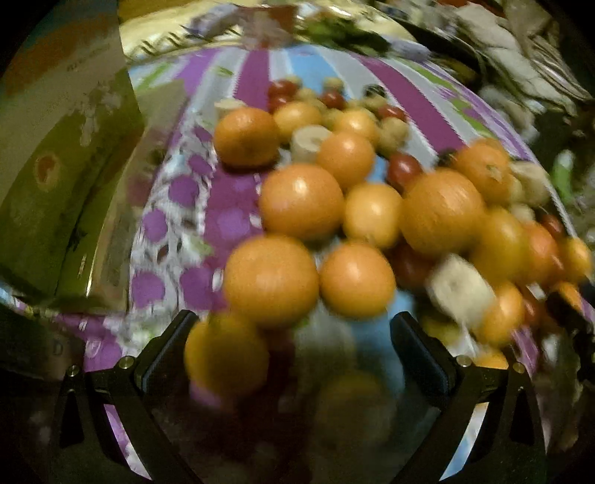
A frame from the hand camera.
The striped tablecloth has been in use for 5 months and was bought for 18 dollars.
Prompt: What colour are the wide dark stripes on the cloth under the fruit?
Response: The wide dark stripes are purple.

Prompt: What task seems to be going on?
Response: Picking up fruit from a table.

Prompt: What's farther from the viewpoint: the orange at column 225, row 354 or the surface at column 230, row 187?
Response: The surface at column 230, row 187.

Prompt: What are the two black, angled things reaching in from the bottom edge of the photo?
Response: They are the fingers of the gripper.

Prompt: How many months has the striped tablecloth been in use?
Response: The striped tablecloth has been in use for 5 months.

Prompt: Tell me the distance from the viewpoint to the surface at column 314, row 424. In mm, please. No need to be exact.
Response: Around 81 millimetres.

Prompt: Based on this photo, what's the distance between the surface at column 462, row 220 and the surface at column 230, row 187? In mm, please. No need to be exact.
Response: Around 130 millimetres.

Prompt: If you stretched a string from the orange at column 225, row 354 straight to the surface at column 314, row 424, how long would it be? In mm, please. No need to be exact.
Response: Around 55 millimetres.

